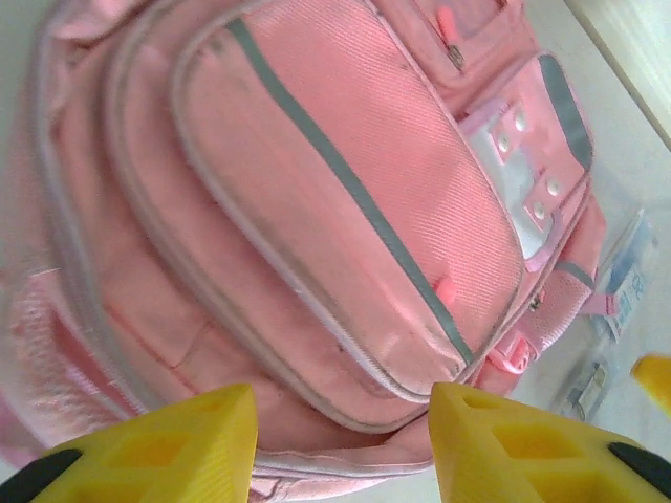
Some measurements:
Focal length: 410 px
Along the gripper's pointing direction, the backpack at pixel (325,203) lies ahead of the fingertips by 11.0 cm.
